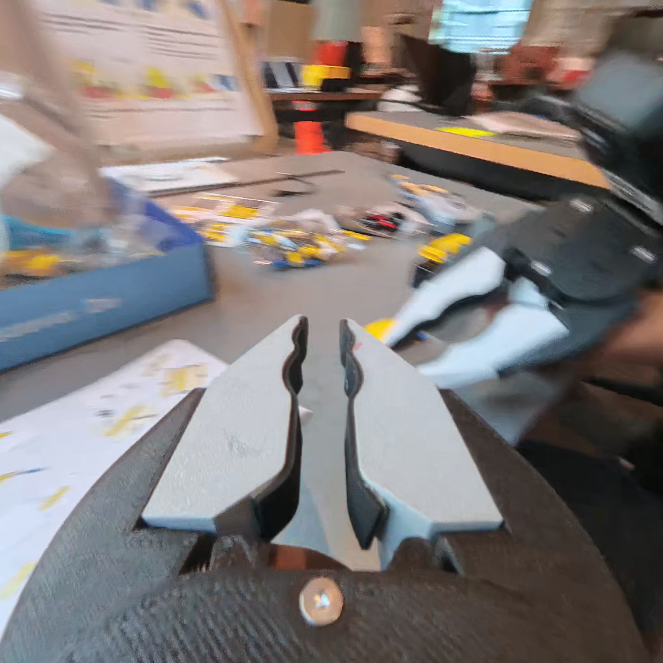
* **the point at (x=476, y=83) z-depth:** 113 centimeters
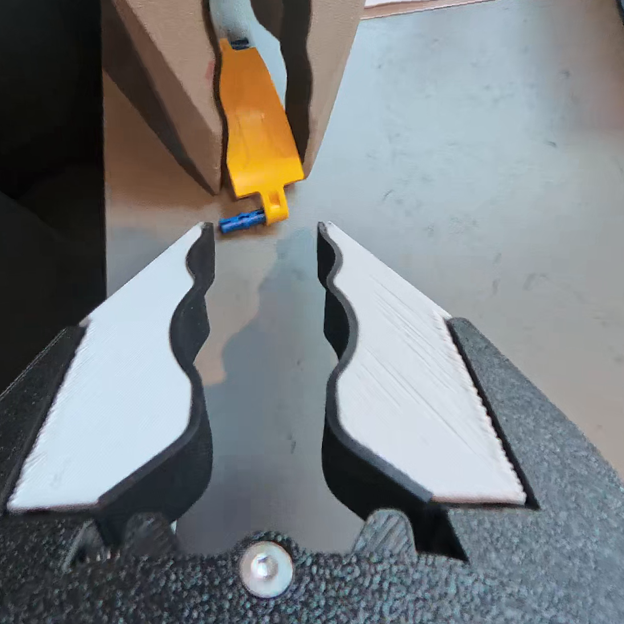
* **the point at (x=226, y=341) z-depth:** 15 centimeters
